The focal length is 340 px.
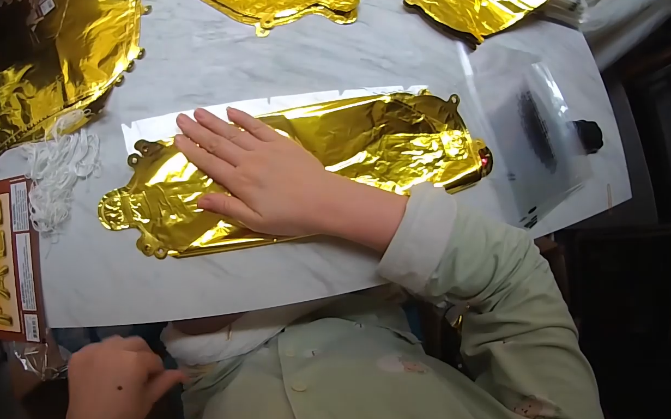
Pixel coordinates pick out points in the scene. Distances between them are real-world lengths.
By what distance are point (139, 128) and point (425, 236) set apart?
31.0 centimetres

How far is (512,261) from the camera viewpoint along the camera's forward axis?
298 mm

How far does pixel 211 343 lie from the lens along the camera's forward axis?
41.2 centimetres

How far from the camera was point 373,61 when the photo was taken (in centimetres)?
37.8

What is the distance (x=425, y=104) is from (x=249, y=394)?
379 mm

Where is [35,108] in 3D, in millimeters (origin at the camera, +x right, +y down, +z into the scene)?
(-366, -129, 277)

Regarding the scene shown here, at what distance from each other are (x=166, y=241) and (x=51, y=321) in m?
0.187

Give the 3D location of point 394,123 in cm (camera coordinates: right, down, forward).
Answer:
(6.9, -9.6, 36.9)

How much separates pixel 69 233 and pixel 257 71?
281mm

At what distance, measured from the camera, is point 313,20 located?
366 millimetres

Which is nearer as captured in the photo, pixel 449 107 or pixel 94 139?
pixel 94 139

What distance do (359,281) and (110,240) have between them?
26.6 cm

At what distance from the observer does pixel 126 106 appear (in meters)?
0.307

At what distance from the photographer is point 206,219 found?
12.42 inches

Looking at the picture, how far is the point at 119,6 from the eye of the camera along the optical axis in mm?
311

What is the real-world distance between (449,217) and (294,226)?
0.475 ft

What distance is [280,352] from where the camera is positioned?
1.197ft

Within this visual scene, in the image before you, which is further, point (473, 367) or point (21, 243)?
point (473, 367)

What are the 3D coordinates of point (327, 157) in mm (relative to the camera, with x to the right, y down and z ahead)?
(-8, -55, 351)

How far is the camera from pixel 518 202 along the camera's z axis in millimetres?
411
